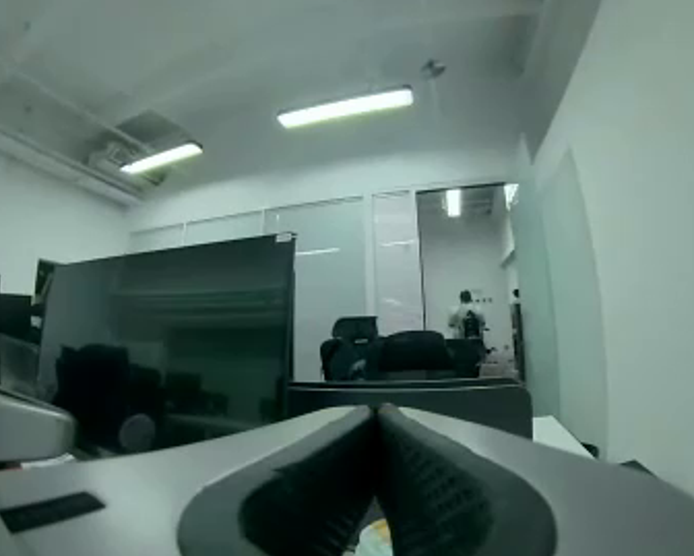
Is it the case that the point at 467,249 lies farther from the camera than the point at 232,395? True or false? True.
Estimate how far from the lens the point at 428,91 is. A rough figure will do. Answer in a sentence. From the viewpoint of this photo, the point at 428,91 is 3.6 metres away.
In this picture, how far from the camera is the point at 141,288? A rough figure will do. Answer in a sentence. The camera's distance to the point at 141,288 comes out to 0.5 metres.
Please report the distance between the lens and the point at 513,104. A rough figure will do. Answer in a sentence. The point at 513,104 lies at roughly 3.2 metres from the camera.
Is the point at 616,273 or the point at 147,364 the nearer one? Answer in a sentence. Between the point at 147,364 and the point at 616,273, the nearer to the camera turns out to be the point at 147,364.
